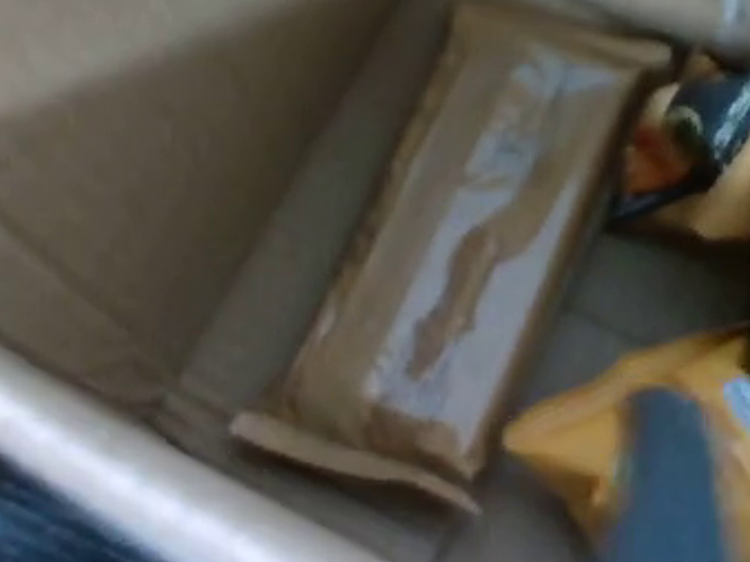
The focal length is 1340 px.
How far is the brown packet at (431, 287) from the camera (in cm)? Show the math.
Real size ≈ 13.3 cm
Edge pixels: (350, 474), (550, 18)
Size in the image = √((550 - 350)² + (474 - 18)²) = 498 px
Depth = focal length × real size / size in the image = 1340 × 13.3 / 498 = 35.8 cm
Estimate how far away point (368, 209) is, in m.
0.363
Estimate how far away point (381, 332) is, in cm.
34.3
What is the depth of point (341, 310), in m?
0.347
